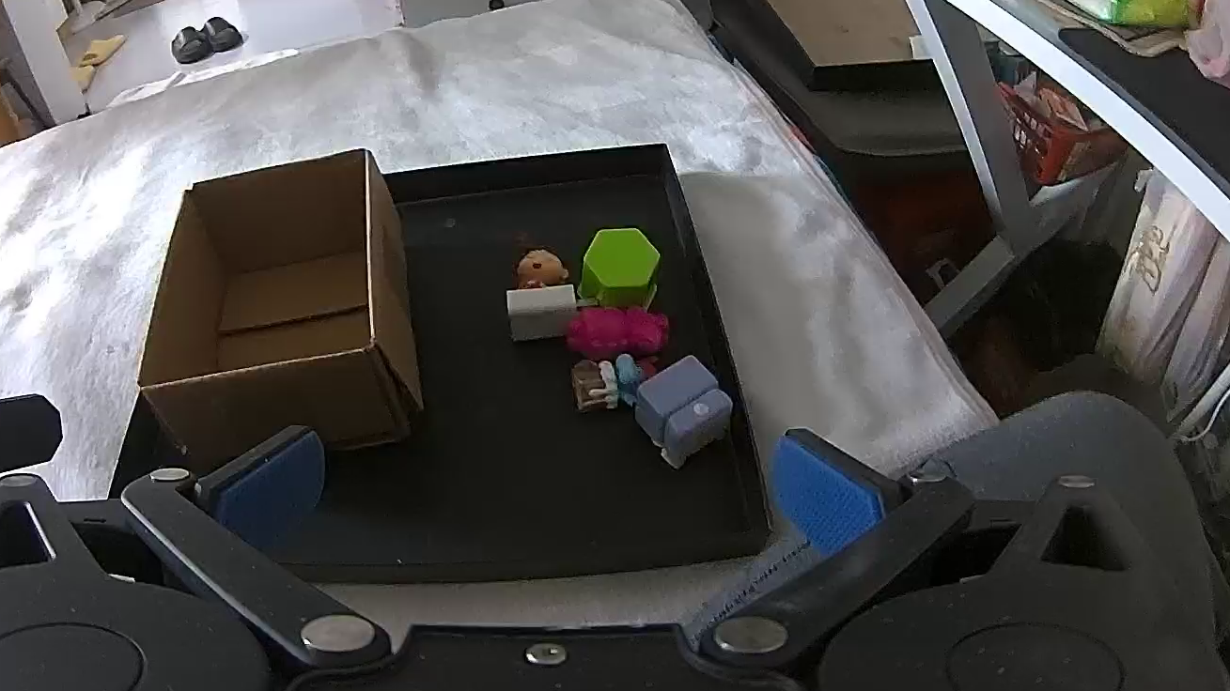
How far should the jaws open to grab the green hexagonal block?
(A) 11.1 cm
(B) 5.1 cm
Answer: (B) 5.1 cm
Tell me which of the white blanket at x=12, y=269 and the black tray at x=504, y=486 is more distant from the lens.
(A) the white blanket
(B) the black tray
Answer: (A) the white blanket
So how far away from us is the brown cardboard box at x=279, y=316 in this picture?
(A) 34.1 cm
(B) 51.9 cm
Answer: (B) 51.9 cm
